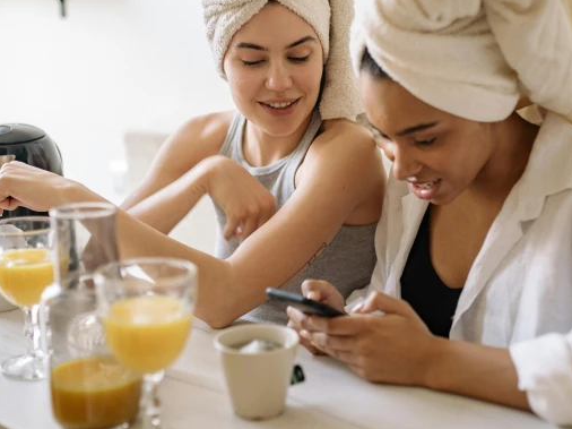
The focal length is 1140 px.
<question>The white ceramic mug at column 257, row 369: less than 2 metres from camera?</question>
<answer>Yes.</answer>
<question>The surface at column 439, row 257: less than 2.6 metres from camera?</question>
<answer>Yes.</answer>
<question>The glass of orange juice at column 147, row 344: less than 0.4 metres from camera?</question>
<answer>No.</answer>
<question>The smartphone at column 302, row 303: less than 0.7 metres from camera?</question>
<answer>No.</answer>
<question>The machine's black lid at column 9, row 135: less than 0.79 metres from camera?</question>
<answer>No.</answer>
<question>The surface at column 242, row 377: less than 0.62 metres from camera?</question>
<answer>No.</answer>
